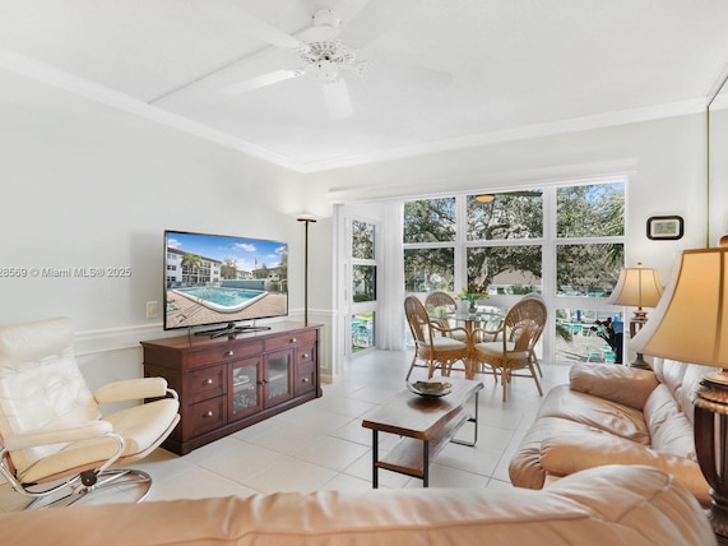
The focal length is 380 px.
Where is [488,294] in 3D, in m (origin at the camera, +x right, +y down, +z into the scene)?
(1.86, 0.31, 5.62)

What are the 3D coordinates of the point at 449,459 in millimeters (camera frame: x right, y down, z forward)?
(599, 1301, 2652)

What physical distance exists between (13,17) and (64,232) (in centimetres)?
126

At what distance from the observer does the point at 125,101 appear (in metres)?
2.99

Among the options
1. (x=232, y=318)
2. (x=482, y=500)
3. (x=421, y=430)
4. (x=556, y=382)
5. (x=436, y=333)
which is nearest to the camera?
(x=482, y=500)

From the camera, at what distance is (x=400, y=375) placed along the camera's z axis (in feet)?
15.8

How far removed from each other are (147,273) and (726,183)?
172 inches

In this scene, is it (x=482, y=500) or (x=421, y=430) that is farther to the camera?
(x=421, y=430)

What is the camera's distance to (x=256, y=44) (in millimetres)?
2298

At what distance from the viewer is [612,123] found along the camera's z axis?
3.18 metres

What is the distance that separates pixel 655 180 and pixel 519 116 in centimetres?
122

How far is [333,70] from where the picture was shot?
7.04 ft

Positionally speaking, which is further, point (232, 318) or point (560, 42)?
point (232, 318)

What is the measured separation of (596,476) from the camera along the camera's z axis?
1.96 feet

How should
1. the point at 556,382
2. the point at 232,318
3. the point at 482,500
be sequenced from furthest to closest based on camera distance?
the point at 556,382
the point at 232,318
the point at 482,500

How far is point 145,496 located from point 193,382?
2.59ft

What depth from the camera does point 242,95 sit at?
116 inches

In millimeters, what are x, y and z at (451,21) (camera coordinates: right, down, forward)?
(476, -1353, 2045)

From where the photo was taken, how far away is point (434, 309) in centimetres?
561

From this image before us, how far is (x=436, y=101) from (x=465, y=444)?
105 inches

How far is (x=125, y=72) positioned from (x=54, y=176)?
0.85 meters

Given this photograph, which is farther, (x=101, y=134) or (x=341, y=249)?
(x=341, y=249)

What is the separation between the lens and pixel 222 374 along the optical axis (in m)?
3.09
